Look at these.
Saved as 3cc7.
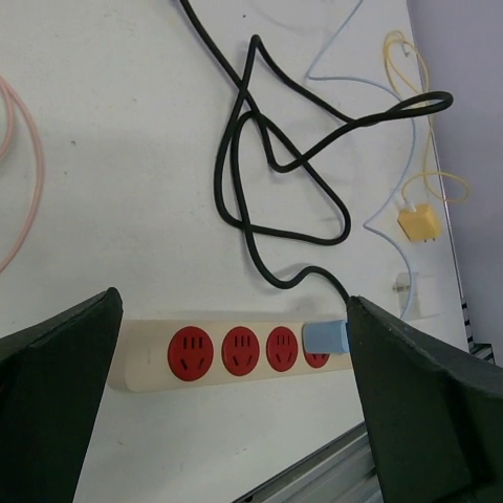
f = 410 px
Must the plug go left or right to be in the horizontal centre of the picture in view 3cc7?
left

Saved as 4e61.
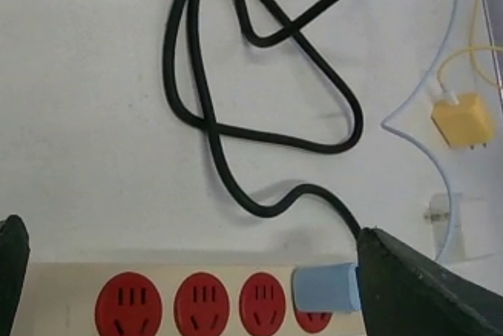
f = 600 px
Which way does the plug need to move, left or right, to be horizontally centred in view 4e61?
left

